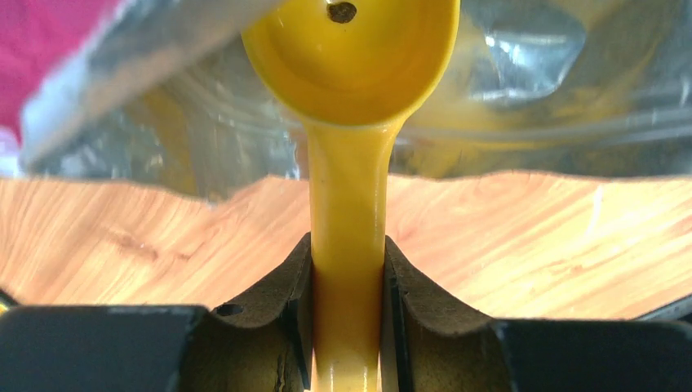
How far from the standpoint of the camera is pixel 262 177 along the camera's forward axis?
0.202 m

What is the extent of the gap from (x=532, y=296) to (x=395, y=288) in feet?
0.653

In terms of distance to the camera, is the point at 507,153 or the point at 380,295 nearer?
the point at 380,295

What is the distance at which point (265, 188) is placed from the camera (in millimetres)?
206

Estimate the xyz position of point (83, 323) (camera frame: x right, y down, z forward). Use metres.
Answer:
(-0.025, 0.011, 0.032)

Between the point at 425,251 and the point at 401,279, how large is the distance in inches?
5.33

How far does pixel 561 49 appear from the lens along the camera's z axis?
0.164 metres

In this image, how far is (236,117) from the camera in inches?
7.13

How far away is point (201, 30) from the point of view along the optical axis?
5.89 inches

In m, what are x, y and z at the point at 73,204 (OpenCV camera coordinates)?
(-0.171, 0.003, 0.215)

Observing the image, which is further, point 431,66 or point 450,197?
point 450,197

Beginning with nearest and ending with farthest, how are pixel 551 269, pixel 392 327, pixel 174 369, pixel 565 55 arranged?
pixel 174 369
pixel 392 327
pixel 565 55
pixel 551 269

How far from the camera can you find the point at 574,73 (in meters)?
0.172

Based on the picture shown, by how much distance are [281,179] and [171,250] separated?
0.314ft

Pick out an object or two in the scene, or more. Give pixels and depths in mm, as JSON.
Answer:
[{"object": "yellow scoop", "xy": [347, 204], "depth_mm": 103}]

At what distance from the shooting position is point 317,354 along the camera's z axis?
0.369 feet

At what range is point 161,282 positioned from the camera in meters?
0.248

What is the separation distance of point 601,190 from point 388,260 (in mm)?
160
